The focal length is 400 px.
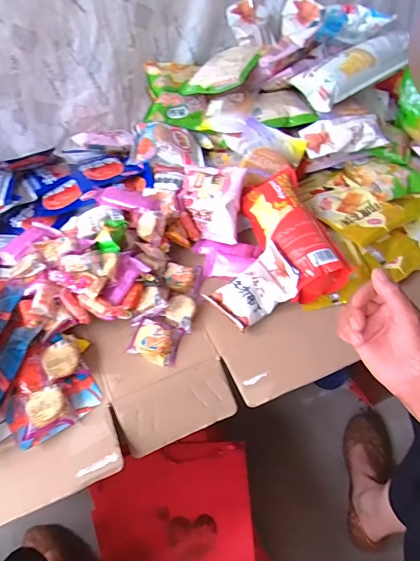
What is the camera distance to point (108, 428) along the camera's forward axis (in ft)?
1.47

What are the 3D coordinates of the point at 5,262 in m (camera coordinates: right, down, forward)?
(-0.290, -0.026, 0.561)

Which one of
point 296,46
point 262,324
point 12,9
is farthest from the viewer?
point 296,46

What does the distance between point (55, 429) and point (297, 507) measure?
54.5cm

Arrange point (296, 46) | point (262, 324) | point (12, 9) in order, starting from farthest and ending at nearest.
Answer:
point (296, 46)
point (12, 9)
point (262, 324)

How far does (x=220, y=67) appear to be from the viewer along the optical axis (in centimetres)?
68.7

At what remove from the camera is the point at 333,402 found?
3.063 ft

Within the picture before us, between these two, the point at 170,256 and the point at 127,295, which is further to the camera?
the point at 170,256

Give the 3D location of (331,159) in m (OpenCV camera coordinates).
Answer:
(0.210, -0.210, 0.687)

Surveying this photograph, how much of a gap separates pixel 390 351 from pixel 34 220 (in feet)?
1.85

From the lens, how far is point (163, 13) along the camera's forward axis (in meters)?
0.70

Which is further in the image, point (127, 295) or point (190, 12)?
point (190, 12)

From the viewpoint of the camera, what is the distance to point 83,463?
43.1cm

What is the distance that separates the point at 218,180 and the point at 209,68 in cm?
25.7

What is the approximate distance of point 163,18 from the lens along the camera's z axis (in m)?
0.71

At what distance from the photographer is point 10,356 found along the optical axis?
46.3 centimetres

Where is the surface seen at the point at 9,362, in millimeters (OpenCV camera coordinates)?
(-233, 96, 459)

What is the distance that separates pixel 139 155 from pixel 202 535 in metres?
0.60

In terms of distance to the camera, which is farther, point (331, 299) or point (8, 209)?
point (8, 209)

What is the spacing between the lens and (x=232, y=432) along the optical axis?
2.690 feet

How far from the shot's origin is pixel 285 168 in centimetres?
61.9

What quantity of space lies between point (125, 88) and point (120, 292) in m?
0.46

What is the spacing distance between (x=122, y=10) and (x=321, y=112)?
0.37 metres
